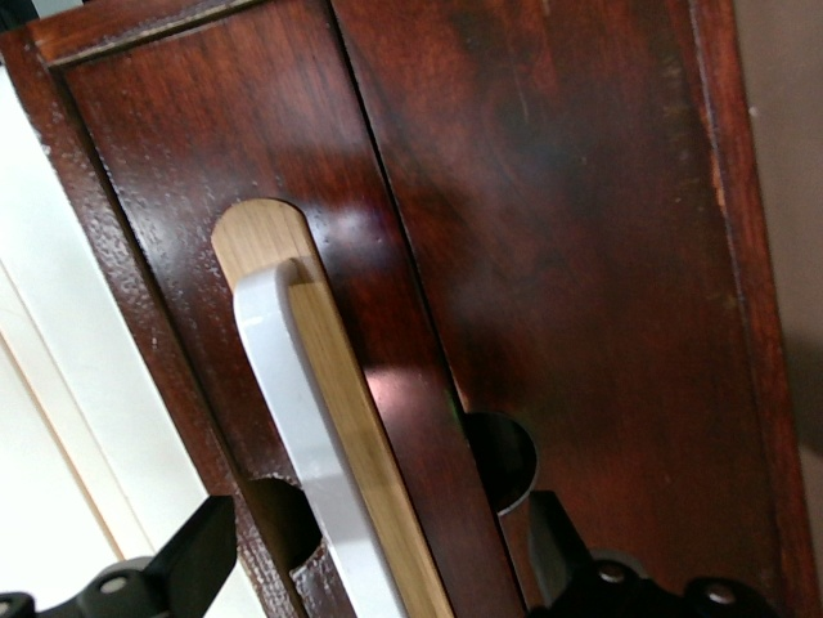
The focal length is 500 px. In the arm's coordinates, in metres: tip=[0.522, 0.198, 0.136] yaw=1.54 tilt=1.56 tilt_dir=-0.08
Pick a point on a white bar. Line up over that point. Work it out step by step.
White bar: pixel (309, 438)
Going straight down, the gripper lands at: (378, 476)
Gap right in the image ≈ -0.026 m
Gap up in the image ≈ 0.023 m
Image right, in the arm's axes = (cos(yaw), sin(yaw)) = (cos(1.54), sin(1.54)) = (0.031, 1.000)
Image up, in the arm's axes = (-sin(yaw), cos(yaw)) = (-1.000, 0.031)
Move = gap right * image right + gap up * image up = -0.026 * (0.031, 1.000) + 0.023 * (-1.000, 0.031) = (-0.024, -0.025) m
Goal = tip + move = (0.522, 0.198) + (-0.024, -0.025) = (0.498, 0.173) m
Distance to move = sqrt((-0.024)^2 + (-0.025)^2) = 0.035 m
Lined up already (within 0.02 m)? 0.035 >= 0.02, so no
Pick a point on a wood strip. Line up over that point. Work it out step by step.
Wood strip: pixel (347, 412)
Going straight down, the gripper lands at: (378, 476)
Gap right in the image ≈ -0.023 m
Gap up in the image ≈ -0.001 m
Image right, in the arm's axes = (cos(yaw), sin(yaw)) = (cos(1.54), sin(1.54)) = (0.031, 1.000)
Image up, in the arm's axes = (-sin(yaw), cos(yaw)) = (-1.000, 0.031)
Move = gap right * image right + gap up * image up = -0.023 * (0.031, 1.000) + (-0.001) * (-1.000, 0.031) = (0.000, -0.023) m
Goal = tip + move = (0.522, 0.198) + (0.000, -0.023) = (0.522, 0.175) m
Distance to move = sqrt(0.000^2 + (-0.023)^2) = 0.023 m
Lined up already (within 0.02 m)? 0.023 >= 0.02, so no
